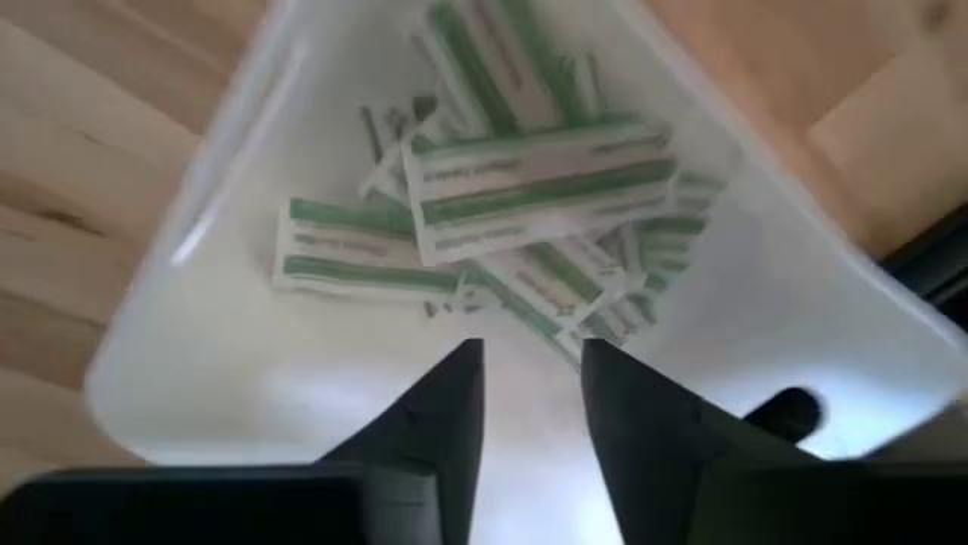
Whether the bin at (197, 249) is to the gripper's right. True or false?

False.

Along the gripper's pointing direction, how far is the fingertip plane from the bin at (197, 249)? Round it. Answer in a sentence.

Ignoring sideways offset, the bin at (197, 249) is ahead of the fingertips along the gripper's axis by 7 cm.

